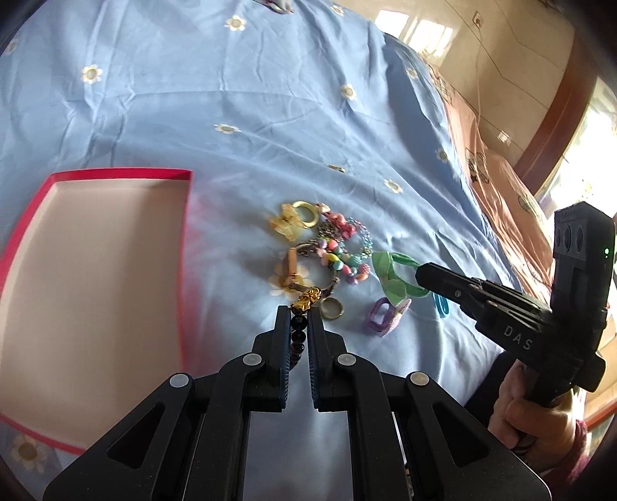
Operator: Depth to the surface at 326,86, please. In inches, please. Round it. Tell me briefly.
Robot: Around 19 inches.
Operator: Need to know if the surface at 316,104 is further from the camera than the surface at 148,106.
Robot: yep
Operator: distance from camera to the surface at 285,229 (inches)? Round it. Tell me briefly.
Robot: Around 10 inches.
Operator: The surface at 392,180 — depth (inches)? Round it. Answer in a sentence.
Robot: The depth is 19 inches.
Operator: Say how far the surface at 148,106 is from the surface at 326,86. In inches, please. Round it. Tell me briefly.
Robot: Somewhere around 16 inches.
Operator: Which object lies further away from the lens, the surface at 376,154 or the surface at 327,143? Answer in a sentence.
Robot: The surface at 376,154 is further.
